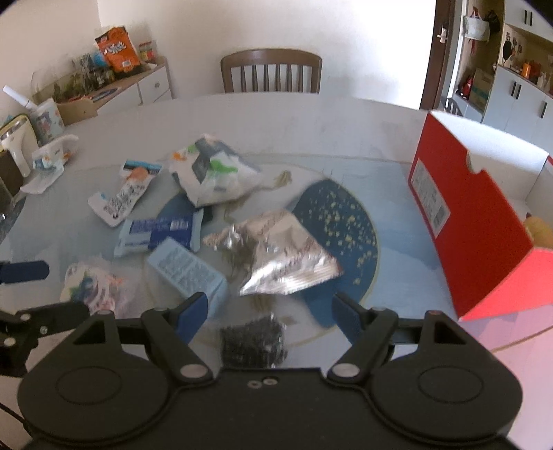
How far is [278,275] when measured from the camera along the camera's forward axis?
187mm

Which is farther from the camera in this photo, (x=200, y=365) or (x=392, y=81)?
(x=392, y=81)

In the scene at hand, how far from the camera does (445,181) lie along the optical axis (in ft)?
0.680

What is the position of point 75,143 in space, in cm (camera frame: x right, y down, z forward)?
(-38.0, -18.4, 37.5)

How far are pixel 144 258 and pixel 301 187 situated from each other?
0.188 metres

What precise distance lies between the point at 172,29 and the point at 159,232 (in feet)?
3.716

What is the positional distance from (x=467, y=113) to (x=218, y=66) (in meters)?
2.371

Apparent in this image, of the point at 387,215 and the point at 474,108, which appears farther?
the point at 474,108

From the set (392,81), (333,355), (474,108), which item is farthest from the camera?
(474,108)

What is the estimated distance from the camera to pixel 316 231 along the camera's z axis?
24.8cm

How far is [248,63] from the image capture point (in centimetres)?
91.3

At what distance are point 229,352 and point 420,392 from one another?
0.438ft

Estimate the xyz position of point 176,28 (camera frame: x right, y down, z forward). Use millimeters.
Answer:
(-414, -923, 806)

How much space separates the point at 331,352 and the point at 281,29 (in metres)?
1.166

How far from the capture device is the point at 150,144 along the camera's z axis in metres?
0.388

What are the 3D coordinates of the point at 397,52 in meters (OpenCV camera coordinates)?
(0.579, -0.837, 0.841)

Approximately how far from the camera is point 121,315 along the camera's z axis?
0.191m

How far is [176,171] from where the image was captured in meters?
0.298

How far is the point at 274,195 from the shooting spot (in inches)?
11.18

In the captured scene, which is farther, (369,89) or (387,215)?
(369,89)

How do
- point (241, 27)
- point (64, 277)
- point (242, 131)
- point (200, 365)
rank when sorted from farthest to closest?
point (241, 27) → point (242, 131) → point (64, 277) → point (200, 365)

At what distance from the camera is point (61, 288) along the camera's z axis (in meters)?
0.207

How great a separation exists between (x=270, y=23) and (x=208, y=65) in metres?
0.344
